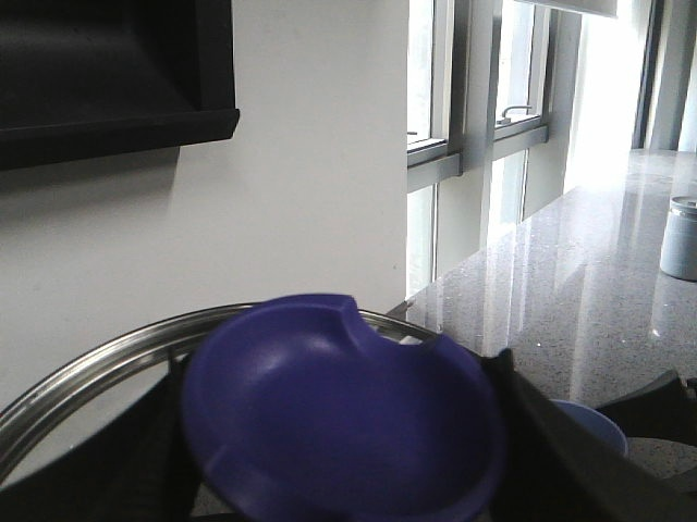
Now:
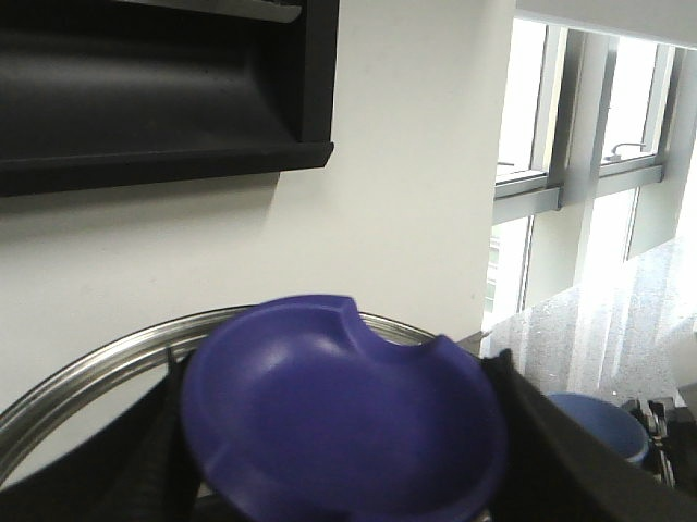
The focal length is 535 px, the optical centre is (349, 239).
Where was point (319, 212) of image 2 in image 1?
[229, 191]
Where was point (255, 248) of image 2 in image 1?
[159, 237]
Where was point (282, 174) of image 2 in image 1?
[182, 149]
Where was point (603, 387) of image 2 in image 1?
[523, 338]
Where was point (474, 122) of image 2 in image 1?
[381, 86]
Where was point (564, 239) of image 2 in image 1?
[468, 203]
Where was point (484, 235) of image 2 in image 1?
[401, 204]
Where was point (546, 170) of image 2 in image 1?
[445, 137]
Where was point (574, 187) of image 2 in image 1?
[473, 152]
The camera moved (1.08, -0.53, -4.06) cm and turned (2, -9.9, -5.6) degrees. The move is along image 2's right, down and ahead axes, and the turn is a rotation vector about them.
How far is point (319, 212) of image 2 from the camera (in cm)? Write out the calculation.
Match in image 1: (229, 191)
Lens distortion: small
With the camera's turn undone = (229, 191) rotated by (-2, 9.9, 5.6) degrees = (328, 204)
Disparity in x = 328 − 319 = 9 px, too small to triangulate
Estimated depth ≈ 56.5 cm
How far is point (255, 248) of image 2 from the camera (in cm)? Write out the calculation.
Match in image 1: (159, 237)
Lens distortion: small
With the camera's turn undone = (159, 237) rotated by (-2, 9.9, 5.6) degrees = (258, 242)
Disparity in y = 242 − 248 = -6 px, too small to triangulate
Estimated depth ≈ 51.9 cm
